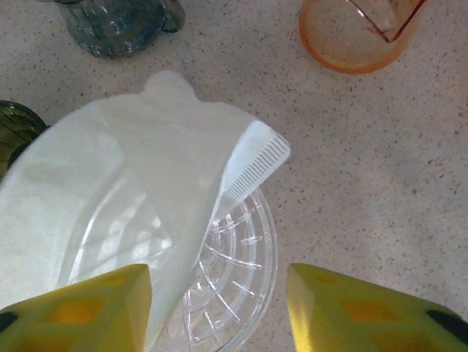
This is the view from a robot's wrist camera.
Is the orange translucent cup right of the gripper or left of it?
right

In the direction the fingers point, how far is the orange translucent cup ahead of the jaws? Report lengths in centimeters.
about 27 centimetres

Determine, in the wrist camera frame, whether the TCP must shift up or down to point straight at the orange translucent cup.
up

